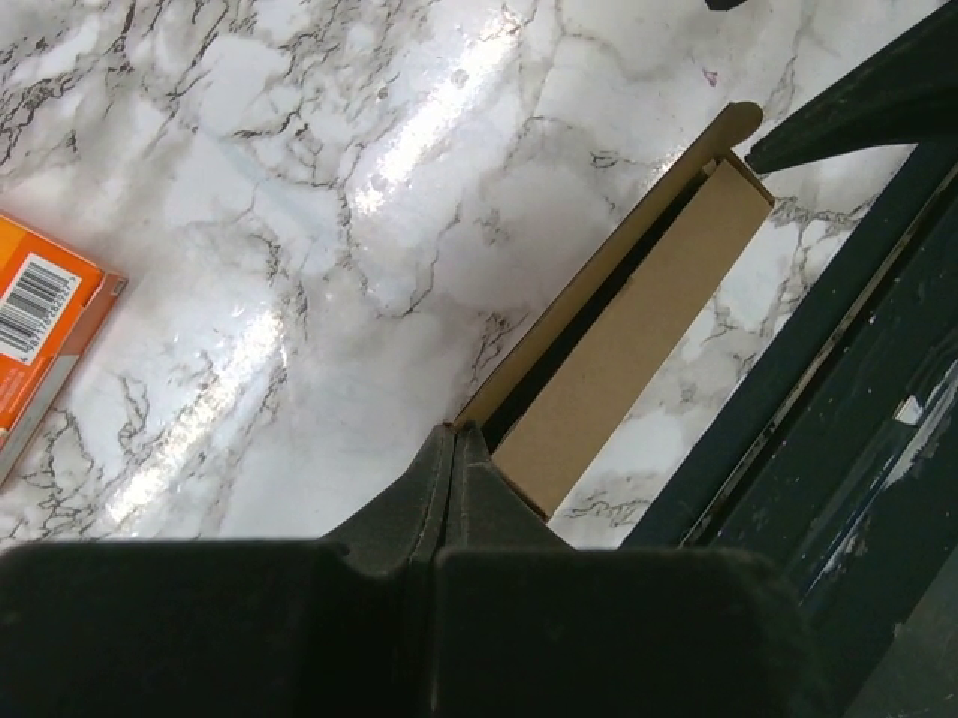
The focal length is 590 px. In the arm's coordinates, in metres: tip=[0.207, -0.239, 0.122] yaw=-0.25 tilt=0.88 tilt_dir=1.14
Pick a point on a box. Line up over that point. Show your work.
Box: at (629, 335)
Spot straight below the gripper: (418, 407)
Gap right in the image ≈ 0.051 m
Gap up in the image ≈ 0.027 m
Image right, in the arm's axes = (cos(yaw), sin(yaw)) = (cos(-0.25), sin(-0.25)) = (0.969, -0.247)
Image up, in the arm's axes = (-sin(yaw), cos(yaw)) = (0.247, 0.969)
Move = gap right × image right + gap up × image up = 0.051 × (0.969, -0.247) + 0.027 × (0.247, 0.969) = (0.056, 0.014) m
Target = tip + move = (0.207, -0.239) + (0.056, 0.014) = (0.263, -0.225) m
Length of the move = √(0.056² + 0.014²) = 0.058 m
Lined up before moving (within 0.02 m)? 0.058 ≥ 0.02, so no
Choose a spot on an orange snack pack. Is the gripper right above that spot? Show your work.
Orange snack pack: at (38, 323)
Spot straight below the gripper: (418, 407)
Gap right in the image ≈ -0.134 m
Gap up in the image ≈ 0.034 m
Image right, in the arm's axes = (cos(yaw), sin(yaw)) = (cos(-0.25), sin(-0.25)) = (0.969, -0.247)
Image up, in the arm's axes = (-sin(yaw), cos(yaw)) = (0.247, 0.969)
Move = gap right × image right + gap up × image up = -0.134 × (0.969, -0.247) + 0.034 × (0.247, 0.969) = (-0.121, 0.066) m
Target = tip + move = (0.207, -0.239) + (-0.121, 0.066) = (0.086, -0.173) m
Length of the move = √((-0.121)² + 0.066²) = 0.138 m
Lined up (within 0.02 m)? 0.138 ≥ 0.02, so no
